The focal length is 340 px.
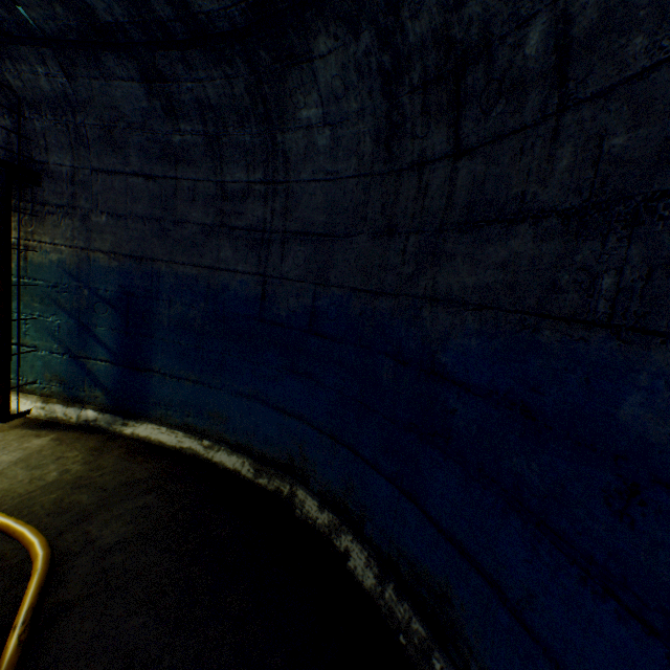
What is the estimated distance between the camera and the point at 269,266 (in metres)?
2.52

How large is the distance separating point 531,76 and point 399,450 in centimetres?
167

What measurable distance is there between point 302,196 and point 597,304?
1.88 meters

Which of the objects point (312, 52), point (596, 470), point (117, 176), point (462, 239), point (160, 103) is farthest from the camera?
point (117, 176)

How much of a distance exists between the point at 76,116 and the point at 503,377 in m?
3.59

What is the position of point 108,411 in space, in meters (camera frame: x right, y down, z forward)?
(-2.10, 0.71, 3.10)

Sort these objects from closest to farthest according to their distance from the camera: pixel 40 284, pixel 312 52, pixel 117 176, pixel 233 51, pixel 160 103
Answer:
1. pixel 312 52
2. pixel 233 51
3. pixel 160 103
4. pixel 117 176
5. pixel 40 284

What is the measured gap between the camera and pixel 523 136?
1232 millimetres

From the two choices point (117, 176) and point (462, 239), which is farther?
point (117, 176)

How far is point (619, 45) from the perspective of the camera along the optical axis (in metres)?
0.94

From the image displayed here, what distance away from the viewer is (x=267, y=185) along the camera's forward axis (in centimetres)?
246

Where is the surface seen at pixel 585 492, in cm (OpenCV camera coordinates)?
(70, 44, 94)

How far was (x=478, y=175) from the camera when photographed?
1.42 metres

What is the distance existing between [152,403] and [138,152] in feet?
6.99

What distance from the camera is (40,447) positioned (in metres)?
2.67

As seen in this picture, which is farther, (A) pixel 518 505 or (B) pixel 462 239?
(B) pixel 462 239

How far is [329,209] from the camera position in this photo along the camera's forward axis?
7.23 feet

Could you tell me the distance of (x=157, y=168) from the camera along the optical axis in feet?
8.96

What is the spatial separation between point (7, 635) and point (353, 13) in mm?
3132

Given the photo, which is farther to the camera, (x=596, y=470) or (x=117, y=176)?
(x=117, y=176)

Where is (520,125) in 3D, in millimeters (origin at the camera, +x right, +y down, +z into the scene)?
(688, -777, 1240)

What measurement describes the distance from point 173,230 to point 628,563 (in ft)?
10.5

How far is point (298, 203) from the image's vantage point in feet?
7.66
